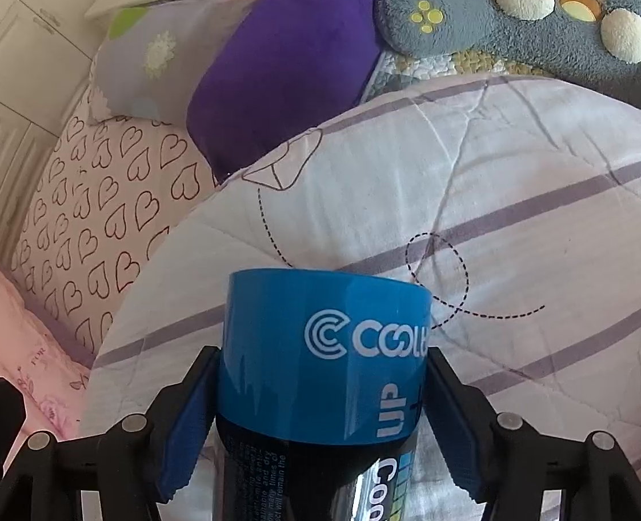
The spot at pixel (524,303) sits 12 cm from the camera.
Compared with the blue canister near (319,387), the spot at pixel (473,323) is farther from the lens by 5 cm.
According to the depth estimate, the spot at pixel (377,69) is 54 cm from the camera.
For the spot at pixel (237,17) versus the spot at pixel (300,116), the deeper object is the spot at pixel (237,17).
